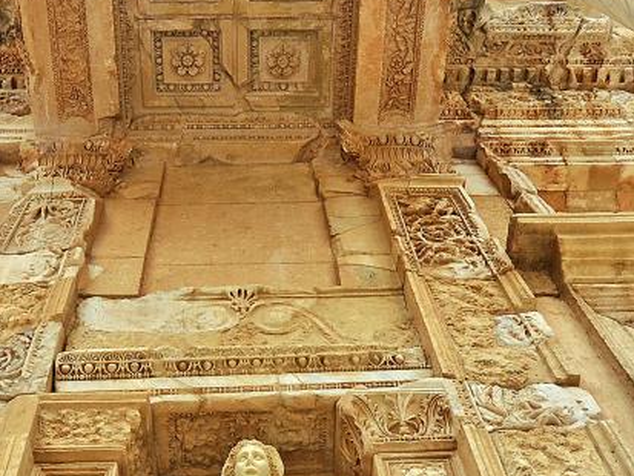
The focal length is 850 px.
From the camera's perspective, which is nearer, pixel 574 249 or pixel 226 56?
pixel 574 249

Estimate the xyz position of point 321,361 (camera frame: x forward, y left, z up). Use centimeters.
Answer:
(434, -1, -65)

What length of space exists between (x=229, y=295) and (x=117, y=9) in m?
3.06

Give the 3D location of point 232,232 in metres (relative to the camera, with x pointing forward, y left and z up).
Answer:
(6.06, 0.62, 0.02)

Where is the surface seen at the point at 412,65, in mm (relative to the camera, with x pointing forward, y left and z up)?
(7171, -746, 1384)

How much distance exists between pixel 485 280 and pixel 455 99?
11.7 feet

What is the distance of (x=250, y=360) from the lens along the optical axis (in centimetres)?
430

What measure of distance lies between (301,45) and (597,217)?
2966 mm

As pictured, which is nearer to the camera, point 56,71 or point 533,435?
point 533,435

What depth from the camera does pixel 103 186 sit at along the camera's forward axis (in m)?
6.41

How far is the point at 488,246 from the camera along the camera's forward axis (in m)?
5.55

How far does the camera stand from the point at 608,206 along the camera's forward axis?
810 centimetres

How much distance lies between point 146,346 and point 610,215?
3107mm

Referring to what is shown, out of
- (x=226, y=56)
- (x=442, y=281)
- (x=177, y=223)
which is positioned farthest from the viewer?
(x=226, y=56)

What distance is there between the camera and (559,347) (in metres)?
4.51

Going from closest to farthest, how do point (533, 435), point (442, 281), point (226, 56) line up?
point (533, 435) → point (442, 281) → point (226, 56)

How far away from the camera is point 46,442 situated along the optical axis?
12.1 feet

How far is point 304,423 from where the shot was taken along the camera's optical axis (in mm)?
4069

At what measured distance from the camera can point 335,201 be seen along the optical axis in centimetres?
643

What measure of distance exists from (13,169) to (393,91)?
329 cm

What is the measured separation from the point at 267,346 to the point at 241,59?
3507 mm

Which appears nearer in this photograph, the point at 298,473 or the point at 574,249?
the point at 298,473

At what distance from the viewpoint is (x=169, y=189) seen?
667 cm
